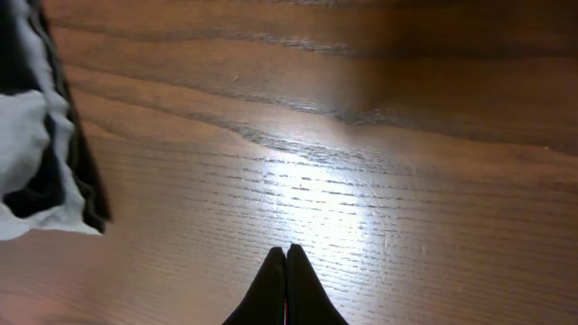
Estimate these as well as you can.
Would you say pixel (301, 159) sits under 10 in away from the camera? yes
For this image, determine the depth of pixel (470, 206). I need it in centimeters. 12.1
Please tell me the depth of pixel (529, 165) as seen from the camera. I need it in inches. 4.3
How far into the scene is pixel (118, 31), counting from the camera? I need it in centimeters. 13.3
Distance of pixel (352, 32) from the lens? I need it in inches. 4.2
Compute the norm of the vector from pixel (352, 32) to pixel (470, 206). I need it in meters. 0.086
